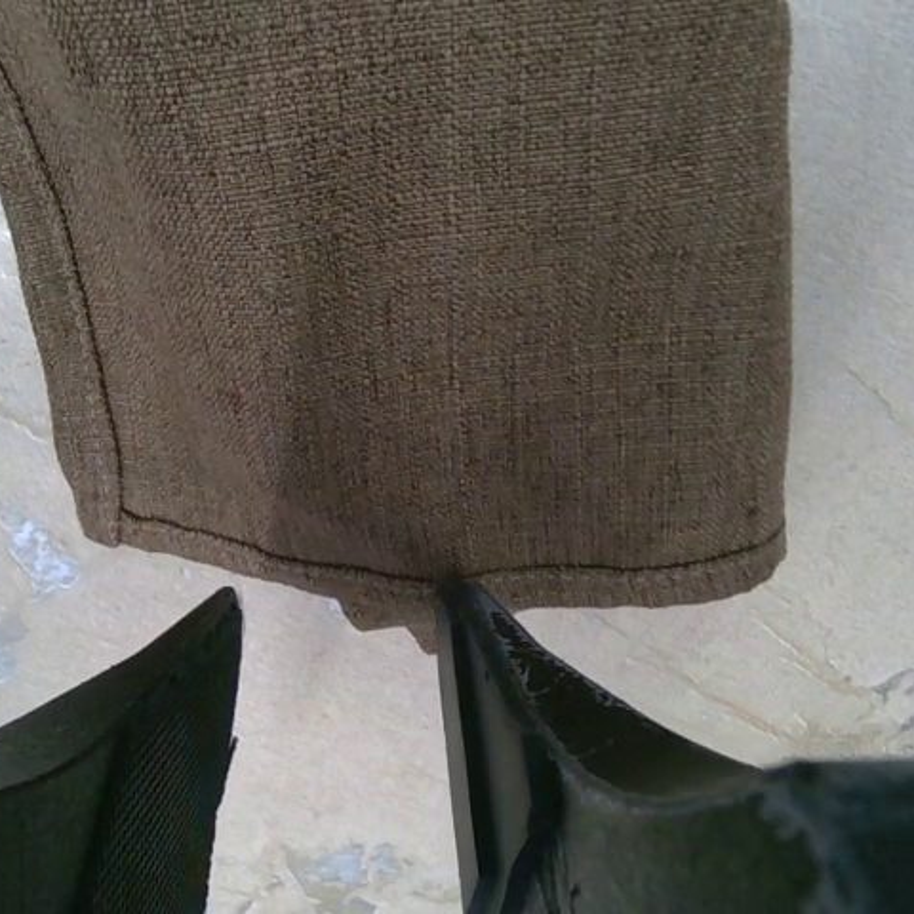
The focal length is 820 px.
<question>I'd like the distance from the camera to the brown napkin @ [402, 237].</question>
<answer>Around 11.8 cm</answer>
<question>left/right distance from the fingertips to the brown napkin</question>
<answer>Right: 0.9 cm</answer>
